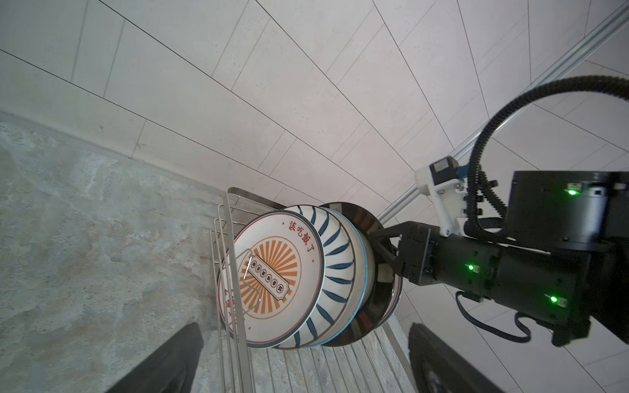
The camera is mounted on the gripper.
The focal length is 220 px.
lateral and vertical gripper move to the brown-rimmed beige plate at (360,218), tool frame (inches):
4.1 to the right and 3.8 down
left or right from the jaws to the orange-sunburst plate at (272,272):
left
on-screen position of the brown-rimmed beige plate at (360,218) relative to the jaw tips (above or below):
above
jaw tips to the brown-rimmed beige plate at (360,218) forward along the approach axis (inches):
10.7
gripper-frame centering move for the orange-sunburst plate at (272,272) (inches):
1.7 to the left and 5.3 down
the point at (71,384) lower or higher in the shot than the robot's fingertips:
lower
